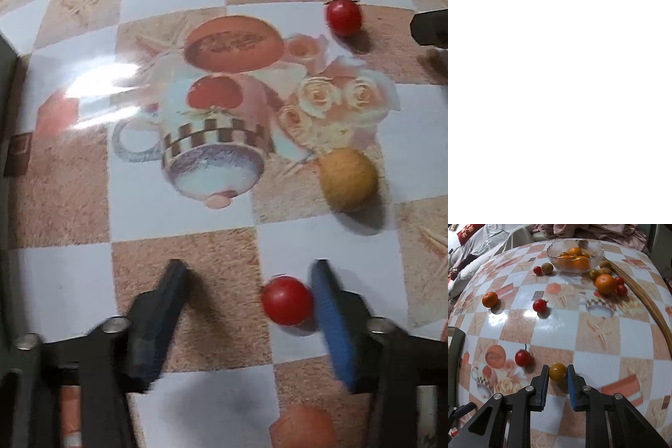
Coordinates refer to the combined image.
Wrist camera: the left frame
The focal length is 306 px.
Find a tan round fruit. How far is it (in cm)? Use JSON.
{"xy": [347, 178], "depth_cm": 11.5}
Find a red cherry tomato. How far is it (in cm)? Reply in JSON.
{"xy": [288, 300], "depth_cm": 10.8}
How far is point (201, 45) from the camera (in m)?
0.151
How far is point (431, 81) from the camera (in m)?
0.149
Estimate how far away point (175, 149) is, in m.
0.137
